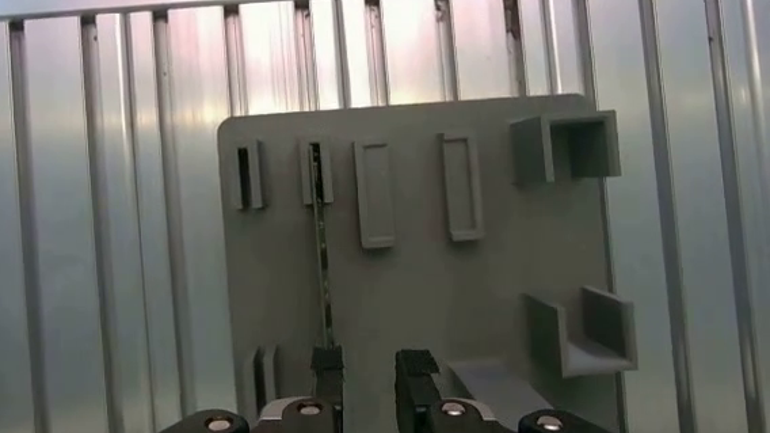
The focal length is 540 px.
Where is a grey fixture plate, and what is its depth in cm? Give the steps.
Pixel: (418, 304)
Edges: (230, 301), (608, 274)
Apparent size = sqrt((608 - 230)**2 + (301 - 274)**2) = 379 px
Actual size ~ 20.7 cm
Distance = focal length * actual size / apparent size = 540 * 20.7 / 379 = 29.5 cm
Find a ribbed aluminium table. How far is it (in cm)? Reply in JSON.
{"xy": [67, 238], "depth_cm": 29.2}
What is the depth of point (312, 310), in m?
0.29
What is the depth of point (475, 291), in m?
0.29
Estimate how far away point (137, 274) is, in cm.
29.3
